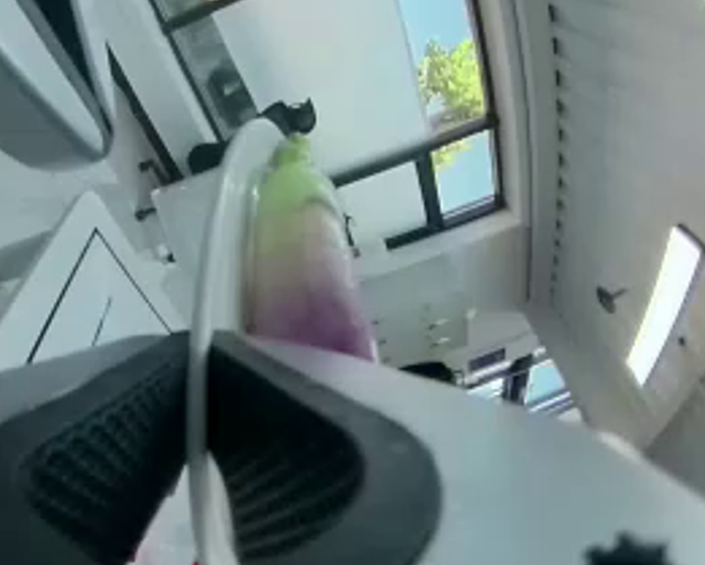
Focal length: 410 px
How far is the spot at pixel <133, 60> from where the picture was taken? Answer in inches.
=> 80.2
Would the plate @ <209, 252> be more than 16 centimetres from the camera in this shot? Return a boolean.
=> false
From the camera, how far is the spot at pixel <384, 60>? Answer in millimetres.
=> 2568
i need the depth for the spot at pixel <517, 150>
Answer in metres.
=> 3.064
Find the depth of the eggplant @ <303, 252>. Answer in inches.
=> 5.5
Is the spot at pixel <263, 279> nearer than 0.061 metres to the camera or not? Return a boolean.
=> false
